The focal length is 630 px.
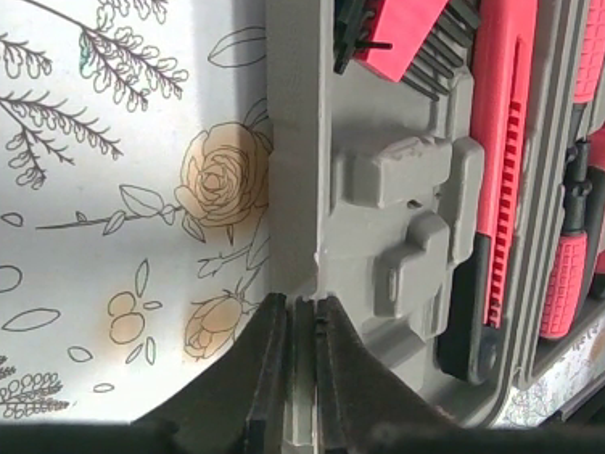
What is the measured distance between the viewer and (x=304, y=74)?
0.136 metres

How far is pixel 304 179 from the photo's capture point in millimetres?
145

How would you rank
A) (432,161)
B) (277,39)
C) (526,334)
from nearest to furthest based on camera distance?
(277,39) → (432,161) → (526,334)

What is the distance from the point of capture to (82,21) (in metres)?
0.115

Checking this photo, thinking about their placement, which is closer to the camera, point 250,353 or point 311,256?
point 250,353

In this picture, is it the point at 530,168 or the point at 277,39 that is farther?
the point at 530,168

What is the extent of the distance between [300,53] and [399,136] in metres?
0.052

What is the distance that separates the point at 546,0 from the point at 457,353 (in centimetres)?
12.9

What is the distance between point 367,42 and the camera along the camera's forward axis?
15.7 centimetres

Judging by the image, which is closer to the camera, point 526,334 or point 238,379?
point 238,379

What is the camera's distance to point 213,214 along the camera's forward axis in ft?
0.497

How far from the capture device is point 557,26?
0.675ft

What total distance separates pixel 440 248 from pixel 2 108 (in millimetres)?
134

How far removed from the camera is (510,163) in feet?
0.704

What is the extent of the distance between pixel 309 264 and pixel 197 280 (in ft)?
0.092

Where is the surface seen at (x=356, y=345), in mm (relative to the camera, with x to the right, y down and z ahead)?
(9, 20, 108)

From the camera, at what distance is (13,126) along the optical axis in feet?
0.368

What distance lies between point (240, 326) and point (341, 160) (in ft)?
0.171

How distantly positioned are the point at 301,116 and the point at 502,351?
6.24 inches

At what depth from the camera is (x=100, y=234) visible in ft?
0.430

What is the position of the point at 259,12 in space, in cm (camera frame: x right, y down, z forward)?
(-1.0, -4.9, 14.4)

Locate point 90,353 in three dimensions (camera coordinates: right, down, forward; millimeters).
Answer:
(-47, 28, 138)

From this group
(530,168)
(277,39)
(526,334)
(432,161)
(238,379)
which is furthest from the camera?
(526,334)
